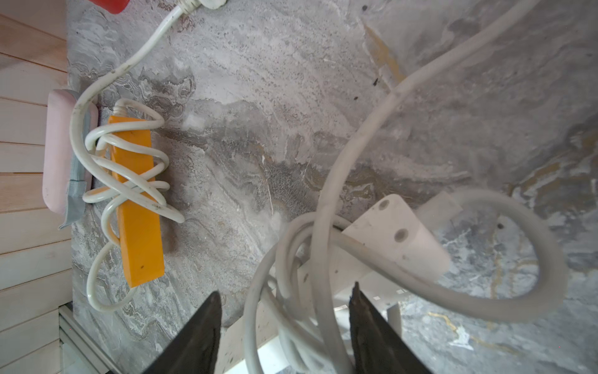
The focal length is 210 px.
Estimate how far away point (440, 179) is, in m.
0.129
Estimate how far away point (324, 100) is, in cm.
16.0
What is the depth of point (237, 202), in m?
0.206
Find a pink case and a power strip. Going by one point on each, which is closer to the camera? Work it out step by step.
Pink case: at (61, 99), depth ≈ 28.8 cm
Power strip: at (393, 230), depth ≈ 10.6 cm
Compare the depths: 10.6 < 28.8
Answer: power strip
